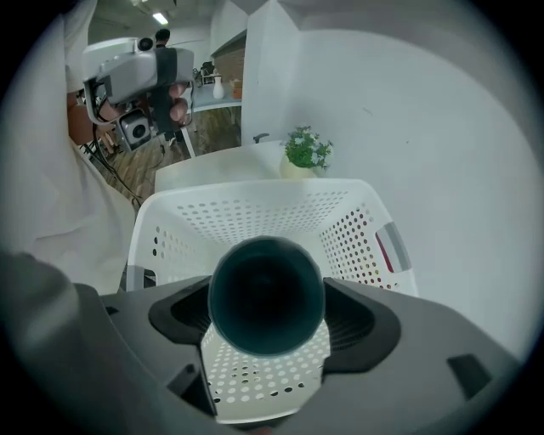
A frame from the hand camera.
### Next: the dark teal cup at (265, 292) or the spot at (207, 141), which is closer to the camera?
The dark teal cup at (265, 292) is closer to the camera.

### Which of the spot at (202, 128) and the spot at (218, 232) is at the greater distance from the camera?
Looks like the spot at (202, 128).

### Roughly how far is the spot at (218, 232) from the dark teal cup at (265, 292) in the actual scene? I need it in cm. Round it.
I get 18 centimetres.

### In terms of distance from the camera, does the spot at (214, 205) exceed the spot at (343, 213)? Write 1 for yes and 0 for no.
0

